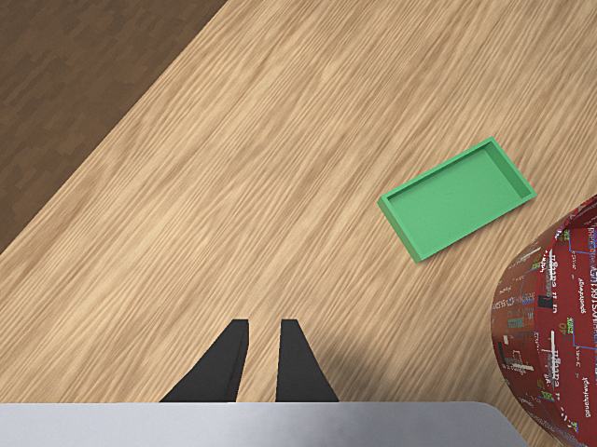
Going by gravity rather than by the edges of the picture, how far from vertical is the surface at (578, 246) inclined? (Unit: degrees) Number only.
90
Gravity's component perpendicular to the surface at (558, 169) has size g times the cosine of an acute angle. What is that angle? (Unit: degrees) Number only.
0
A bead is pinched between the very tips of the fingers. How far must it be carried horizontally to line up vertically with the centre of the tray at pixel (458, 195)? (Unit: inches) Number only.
5.5
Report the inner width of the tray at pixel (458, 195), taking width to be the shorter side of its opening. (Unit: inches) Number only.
1.7
